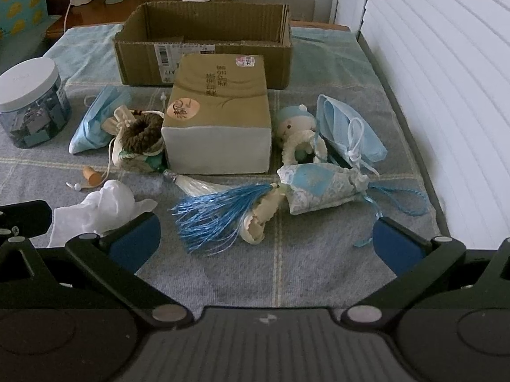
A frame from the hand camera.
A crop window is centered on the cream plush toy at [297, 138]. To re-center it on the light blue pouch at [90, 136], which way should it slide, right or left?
left
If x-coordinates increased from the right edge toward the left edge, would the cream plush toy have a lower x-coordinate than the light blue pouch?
yes
